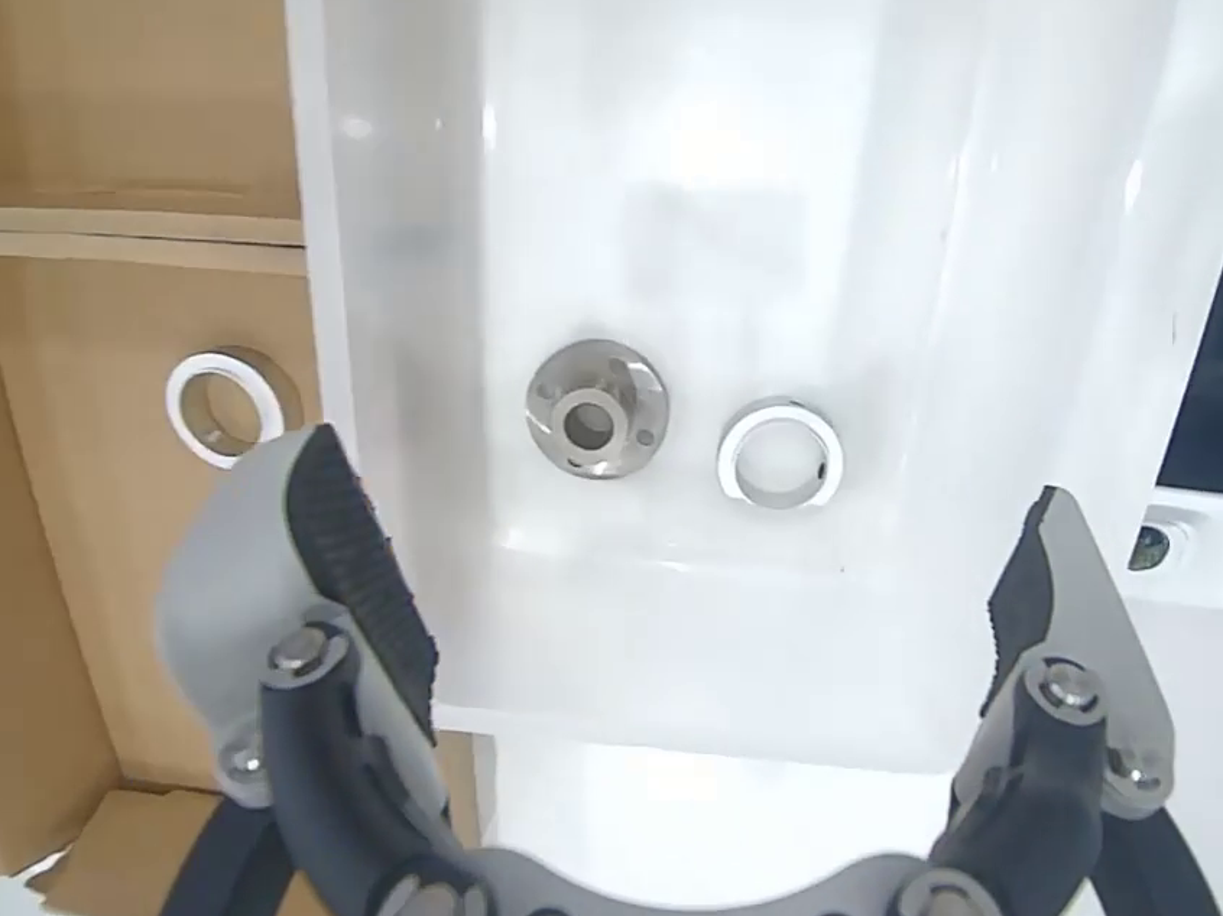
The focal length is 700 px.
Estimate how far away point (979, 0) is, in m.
0.222
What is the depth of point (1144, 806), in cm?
7.5
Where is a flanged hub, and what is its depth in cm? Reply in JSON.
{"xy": [599, 411], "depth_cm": 26.0}
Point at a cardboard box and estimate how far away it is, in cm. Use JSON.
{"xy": [39, 442], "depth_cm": 29.3}
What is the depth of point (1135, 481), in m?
0.281
